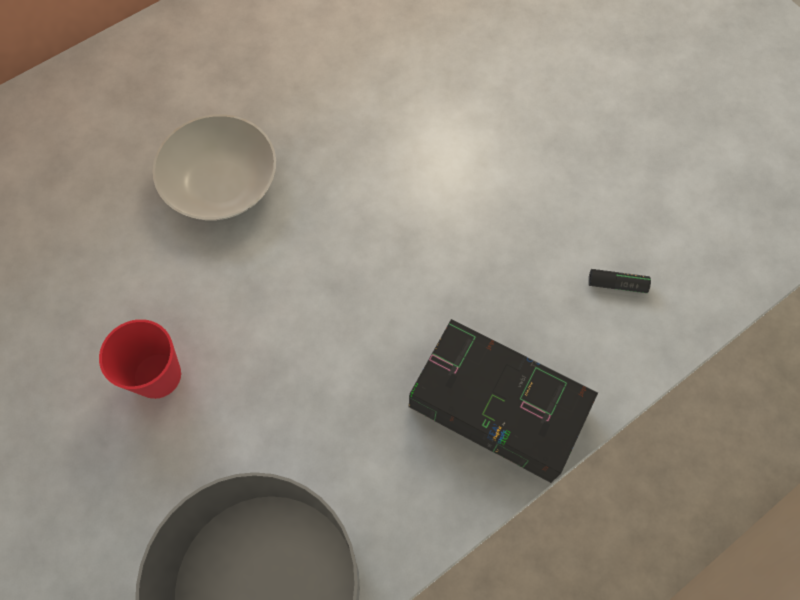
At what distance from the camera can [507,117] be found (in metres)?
1.033

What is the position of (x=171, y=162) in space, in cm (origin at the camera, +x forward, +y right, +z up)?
(97.7, -28.9, 17.4)

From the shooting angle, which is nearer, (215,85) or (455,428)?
(455,428)

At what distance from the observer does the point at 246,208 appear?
3.052 ft

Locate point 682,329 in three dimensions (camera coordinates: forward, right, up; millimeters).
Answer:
(917, 336, -35)

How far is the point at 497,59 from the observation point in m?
1.070

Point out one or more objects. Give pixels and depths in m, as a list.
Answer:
- battery (619,281): 0.919 m
- box (502,400): 0.823 m

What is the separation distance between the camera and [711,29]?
3.585 feet

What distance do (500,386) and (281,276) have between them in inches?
11.88

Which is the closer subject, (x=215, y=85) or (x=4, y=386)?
(x=4, y=386)

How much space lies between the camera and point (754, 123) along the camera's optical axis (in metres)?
1.032

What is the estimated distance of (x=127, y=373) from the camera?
86.9cm

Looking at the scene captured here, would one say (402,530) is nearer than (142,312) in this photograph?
Yes

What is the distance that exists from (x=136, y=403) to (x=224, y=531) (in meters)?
0.181

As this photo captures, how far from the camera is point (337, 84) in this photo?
1.053 m

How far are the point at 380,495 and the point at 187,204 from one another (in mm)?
430

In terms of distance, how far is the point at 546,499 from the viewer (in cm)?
174.4

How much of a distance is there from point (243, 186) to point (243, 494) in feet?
1.290
